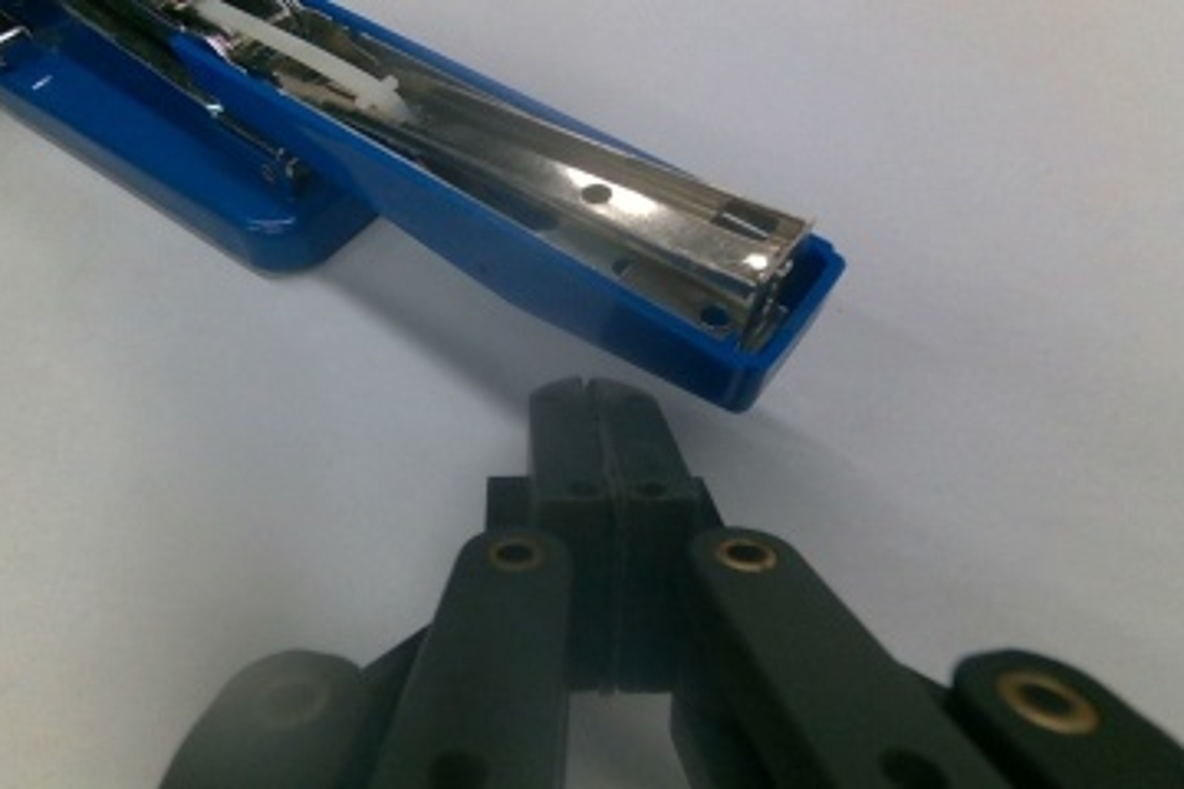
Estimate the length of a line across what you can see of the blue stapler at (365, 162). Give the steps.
Real size ≈ 4.3 cm
Edge pixels: (321, 260), (419, 48)
Size in the image = √((419 - 321)² + (260 - 48)²) = 234 px
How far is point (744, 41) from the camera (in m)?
0.174
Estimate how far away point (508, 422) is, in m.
0.120
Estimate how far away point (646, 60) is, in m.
0.170
